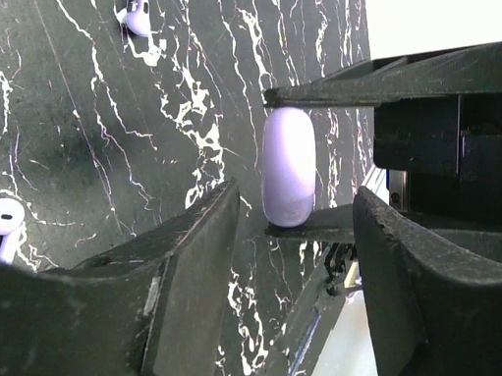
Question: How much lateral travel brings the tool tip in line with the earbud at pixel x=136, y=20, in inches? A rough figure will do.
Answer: Left by 4 inches

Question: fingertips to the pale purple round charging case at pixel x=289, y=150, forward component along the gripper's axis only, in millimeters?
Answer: 7 millimeters

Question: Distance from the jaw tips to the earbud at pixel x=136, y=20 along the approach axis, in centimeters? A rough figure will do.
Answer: 12 centimeters

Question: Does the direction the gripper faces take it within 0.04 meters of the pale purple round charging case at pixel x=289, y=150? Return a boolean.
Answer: True

